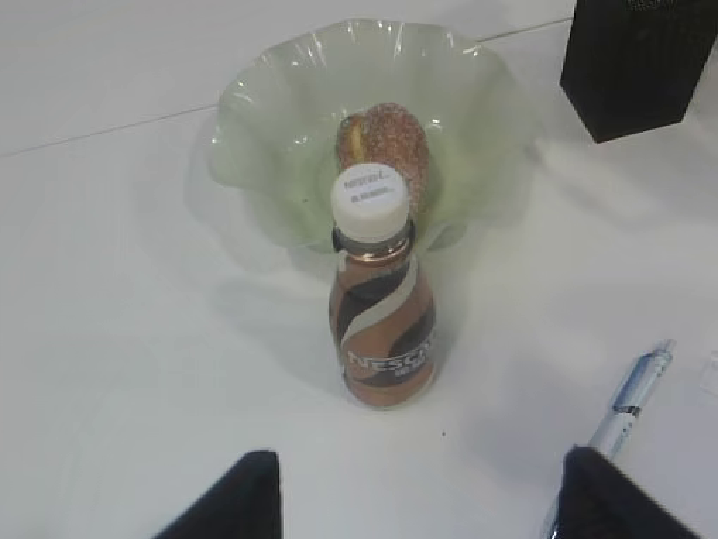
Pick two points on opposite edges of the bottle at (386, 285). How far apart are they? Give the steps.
Real size: about 4.6 cm
Edges: (333, 285), (428, 285)
Size in the image = 428 - 333 = 95 px
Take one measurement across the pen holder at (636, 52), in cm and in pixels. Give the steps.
Real size: about 9.8 cm
Edges: (563, 71), (701, 71)
Size in the image = 701 - 563 = 138 px
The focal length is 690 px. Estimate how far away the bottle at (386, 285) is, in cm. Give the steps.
Distance = focal length * real size / size in the image = 690 * 4.6 / 95 = 33.4 cm
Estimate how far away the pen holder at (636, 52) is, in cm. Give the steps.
Distance = focal length * real size / size in the image = 690 * 9.8 / 138 = 49.0 cm
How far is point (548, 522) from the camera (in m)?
0.37
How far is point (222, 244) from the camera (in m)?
0.48
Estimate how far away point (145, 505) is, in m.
0.38
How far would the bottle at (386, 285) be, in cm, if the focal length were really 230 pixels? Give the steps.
Distance = focal length * real size / size in the image = 230 * 4.6 / 95 = 11.1 cm
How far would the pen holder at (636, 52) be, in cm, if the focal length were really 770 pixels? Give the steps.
Distance = focal length * real size / size in the image = 770 * 9.8 / 138 = 54.7 cm
